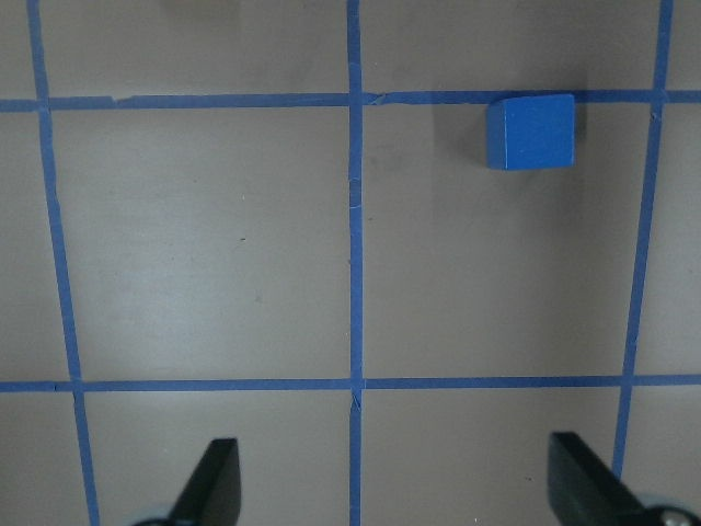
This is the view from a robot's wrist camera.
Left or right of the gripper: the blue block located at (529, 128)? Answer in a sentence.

The blue block located at (529, 128) lies to the gripper's right.

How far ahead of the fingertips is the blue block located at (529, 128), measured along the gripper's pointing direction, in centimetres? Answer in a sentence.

The fingertips would draw even with the blue block located at (529, 128) after a forward move of 21 centimetres.

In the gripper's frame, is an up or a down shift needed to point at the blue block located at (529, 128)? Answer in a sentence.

In the gripper's own frame, the vertical direction toward the blue block located at (529, 128) is up.

